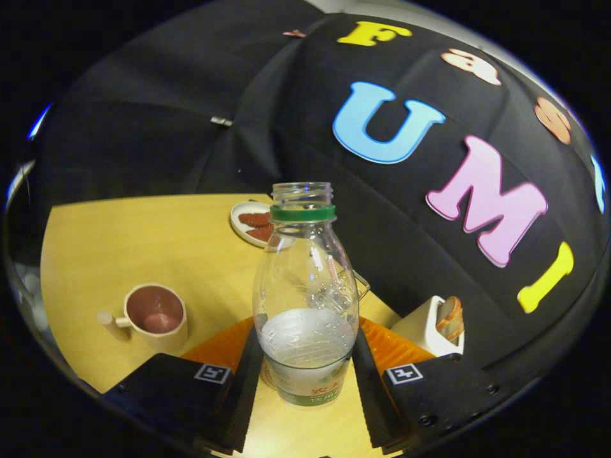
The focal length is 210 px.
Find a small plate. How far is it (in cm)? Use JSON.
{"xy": [247, 207], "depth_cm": 69.7}
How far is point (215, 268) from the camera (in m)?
0.432
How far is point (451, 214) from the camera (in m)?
0.483
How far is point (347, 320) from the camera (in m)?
0.100
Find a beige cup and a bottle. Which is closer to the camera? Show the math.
Beige cup: pixel (154, 310), depth ≈ 23.0 cm
Bottle: pixel (304, 290), depth ≈ 9.4 cm
Comparison: 9.4 < 23.0
Closer: bottle
